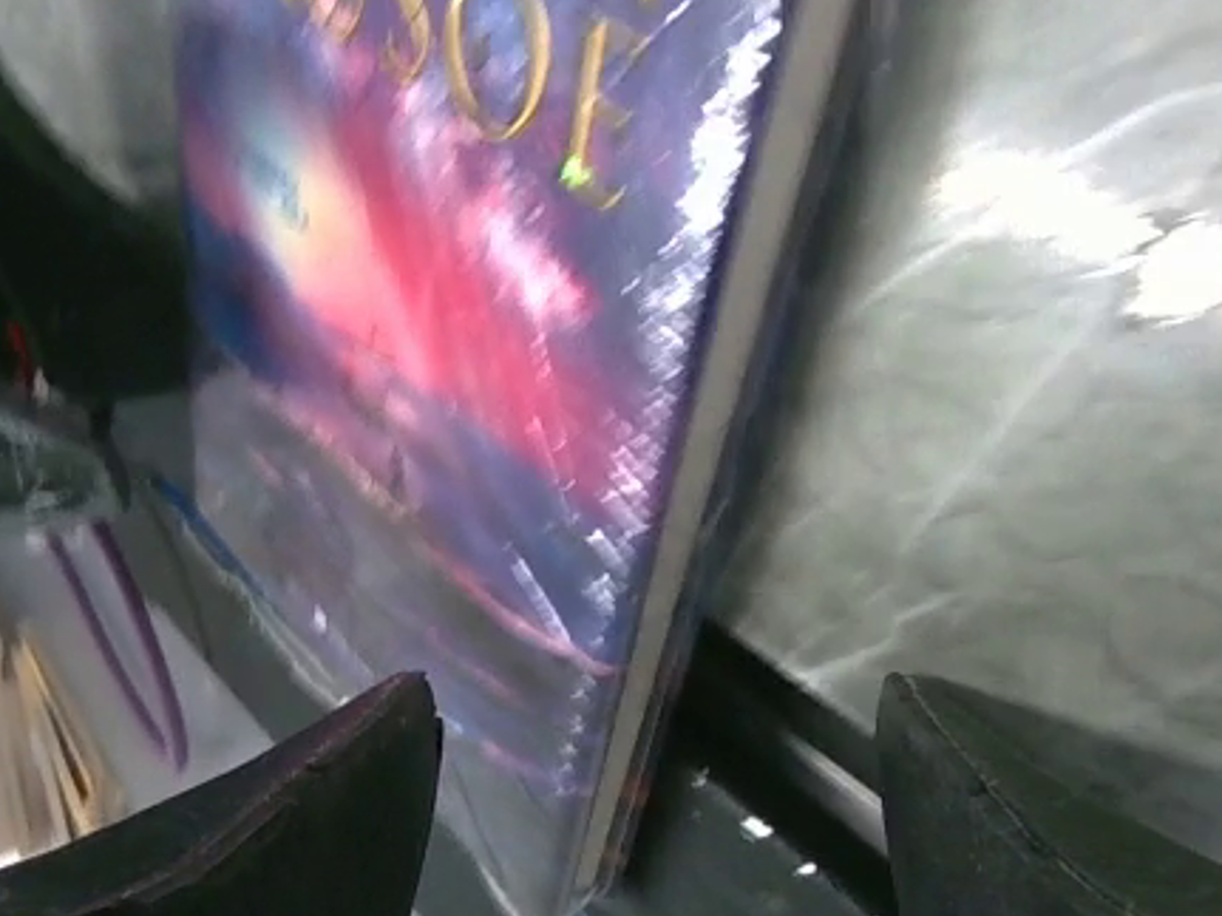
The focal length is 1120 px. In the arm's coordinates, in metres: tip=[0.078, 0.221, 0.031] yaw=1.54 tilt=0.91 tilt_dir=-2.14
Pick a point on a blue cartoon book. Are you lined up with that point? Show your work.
Blue cartoon book: at (497, 129)
Where the gripper would land if it went straight down: (783, 639)
Offset right in the image: about -0.036 m
Offset up in the image: about 0.069 m
Image right, in the arm's axes = (cos(yaw), sin(yaw)) = (cos(1.54), sin(1.54)) = (0.031, 1.000)
Image up, in the arm's axes = (-sin(yaw), cos(yaw)) = (-1.000, 0.031)
Move = offset right * image right + offset up * image up = -0.036 * (0.031, 1.000) + 0.069 * (-1.000, 0.031) = (-0.070, -0.034) m
Target = tip + move = (0.078, 0.221) + (-0.070, -0.034) = (0.008, 0.187) m
Distance to move = sqrt((-0.070)^2 + (-0.034)^2) = 0.078 m
Lined up (within 0.02 m)? 0.078 >= 0.02, so no
